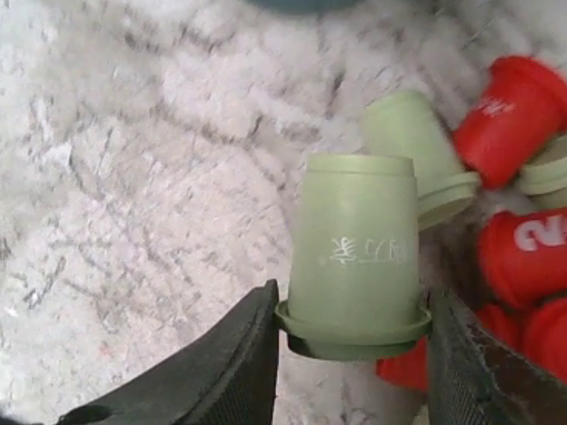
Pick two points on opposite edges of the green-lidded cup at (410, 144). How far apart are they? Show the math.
True size ≈ 4.6 cm
Endpoints: (380, 98), (455, 213)
Apparent size = √((455 - 380)² + (213 - 98)²) = 137 px
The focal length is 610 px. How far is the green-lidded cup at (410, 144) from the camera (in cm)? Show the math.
Depth = focal length × true size / apparent size = 610 × 4.6 / 137 = 20.5 cm
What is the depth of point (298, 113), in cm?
21.9
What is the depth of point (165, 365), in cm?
9.5
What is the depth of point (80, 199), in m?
0.20
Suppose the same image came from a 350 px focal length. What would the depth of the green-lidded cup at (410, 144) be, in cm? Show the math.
Depth = focal length × true size / apparent size = 350 × 4.6 / 137 = 11.8 cm
